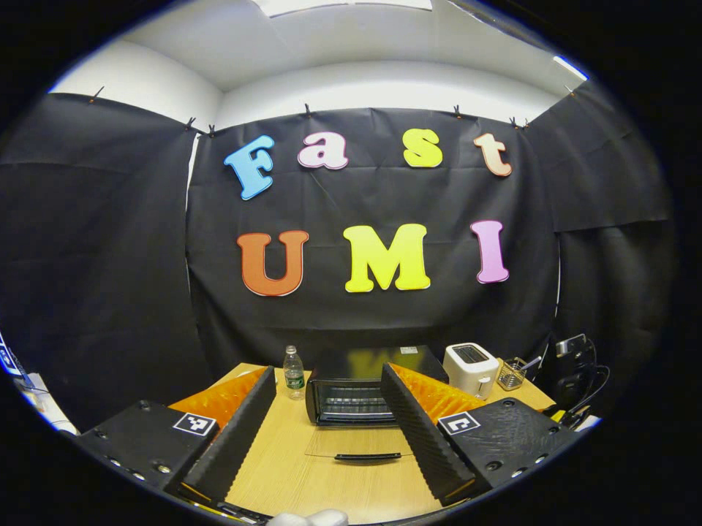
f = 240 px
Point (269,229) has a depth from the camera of 35.4in.
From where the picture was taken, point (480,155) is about 33.6in away.
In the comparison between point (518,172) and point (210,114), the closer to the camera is point (518,172).
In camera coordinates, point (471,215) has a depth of 34.1in.
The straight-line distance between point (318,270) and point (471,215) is 26.7in.
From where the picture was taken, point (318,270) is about 34.5in away.
